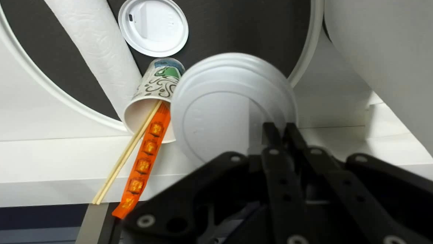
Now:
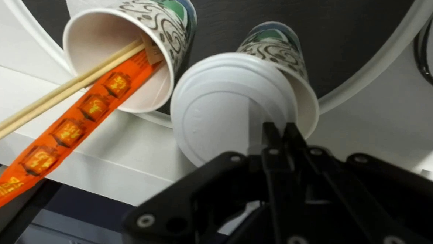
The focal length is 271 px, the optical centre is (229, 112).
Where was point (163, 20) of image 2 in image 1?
[170, 86]
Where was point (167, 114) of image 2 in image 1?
hidden
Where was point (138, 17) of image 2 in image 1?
[159, 93]
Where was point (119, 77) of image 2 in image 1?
[155, 125]
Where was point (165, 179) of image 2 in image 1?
hidden
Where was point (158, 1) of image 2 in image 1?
[162, 74]
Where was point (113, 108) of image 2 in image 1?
[159, 144]
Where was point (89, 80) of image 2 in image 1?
[141, 133]
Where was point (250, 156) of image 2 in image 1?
on the gripper
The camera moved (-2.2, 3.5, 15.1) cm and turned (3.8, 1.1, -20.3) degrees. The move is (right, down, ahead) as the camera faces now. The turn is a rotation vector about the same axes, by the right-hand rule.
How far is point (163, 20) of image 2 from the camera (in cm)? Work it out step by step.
In image 1: (170, 86)
Lens distortion: small
Without the rotation = (170, 86) rotated by (-3.8, -1.1, 20.3) degrees = (175, 84)
Disparity in y = 84 - 20 = 64 px
Pixels from centre = 84 - 112 = -28 px
Depth = (focal length * move down - pixels from centre * move ahead) / disparity = (271 * 3.5 - (-28) * 15.1) / 64 = (948.5 - (-422.8)) / 64 = 1371.3 / 64 = 21.4 cm
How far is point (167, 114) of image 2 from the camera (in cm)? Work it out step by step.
In image 1: hidden, so can't triangulate
Depth ~ 37.9 cm
